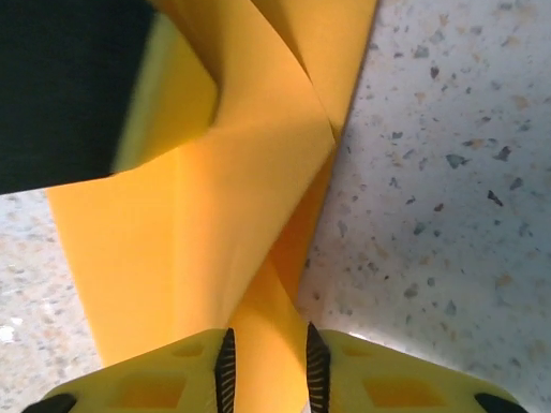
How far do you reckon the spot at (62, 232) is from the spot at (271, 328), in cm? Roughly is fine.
9 cm
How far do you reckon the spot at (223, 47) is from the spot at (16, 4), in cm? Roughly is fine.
6 cm
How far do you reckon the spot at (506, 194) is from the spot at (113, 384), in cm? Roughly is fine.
9 cm
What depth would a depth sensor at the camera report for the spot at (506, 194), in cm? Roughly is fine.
10 cm
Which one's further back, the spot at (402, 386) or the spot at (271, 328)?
the spot at (271, 328)
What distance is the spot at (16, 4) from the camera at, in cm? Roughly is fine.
7 cm
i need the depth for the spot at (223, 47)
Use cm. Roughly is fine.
11 cm
